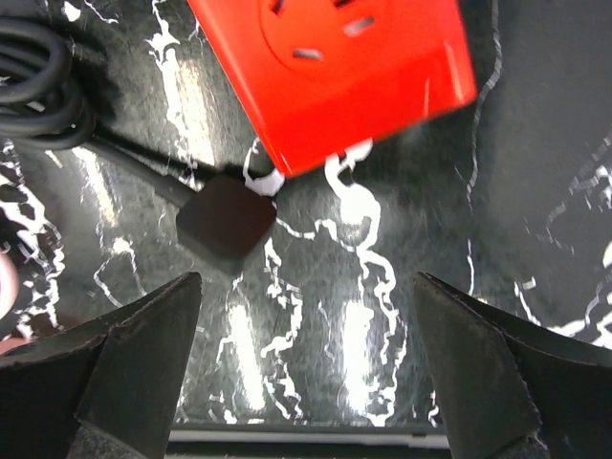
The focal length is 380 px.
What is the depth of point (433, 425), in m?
0.256
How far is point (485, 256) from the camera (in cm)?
18.8
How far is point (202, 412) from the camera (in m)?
0.265
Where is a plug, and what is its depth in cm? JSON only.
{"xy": [226, 222], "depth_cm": 15.4}
